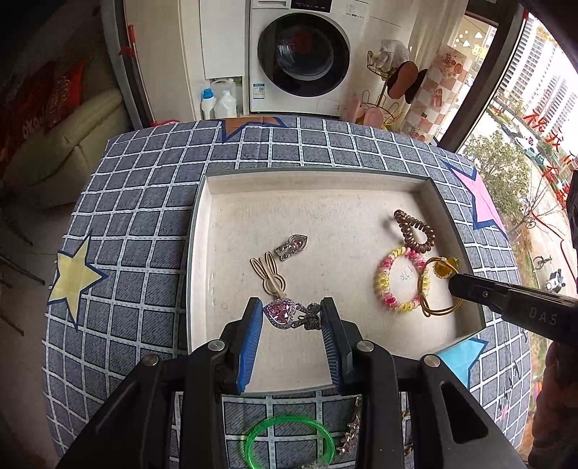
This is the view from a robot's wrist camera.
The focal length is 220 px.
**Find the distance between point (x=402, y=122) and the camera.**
34.6 in

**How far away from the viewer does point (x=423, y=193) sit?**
10.6 in

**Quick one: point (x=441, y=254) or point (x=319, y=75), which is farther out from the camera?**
point (x=319, y=75)

